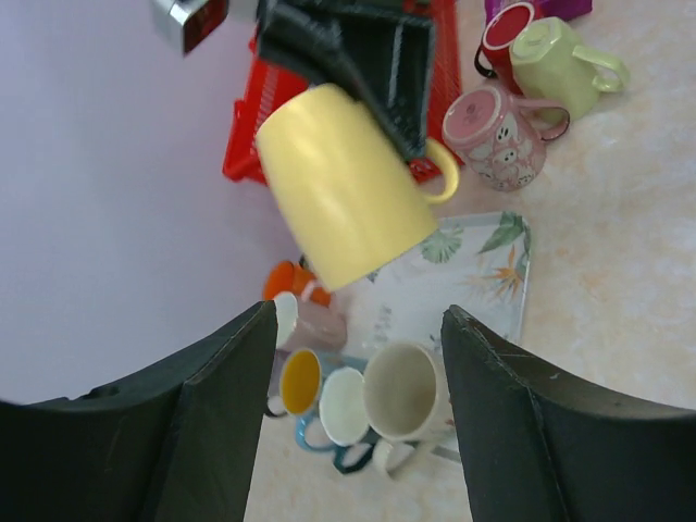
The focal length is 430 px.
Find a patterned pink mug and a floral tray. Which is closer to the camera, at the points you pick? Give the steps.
Patterned pink mug: at (486, 129), depth ≈ 47.3 cm
Floral tray: at (472, 263), depth ≈ 55.9 cm
Comparison: 47.3 < 55.9
Answer: patterned pink mug
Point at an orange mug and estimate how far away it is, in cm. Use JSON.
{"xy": [288, 276], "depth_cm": 71.5}
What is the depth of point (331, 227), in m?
0.220
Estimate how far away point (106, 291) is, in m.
0.613
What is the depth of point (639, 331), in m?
0.405
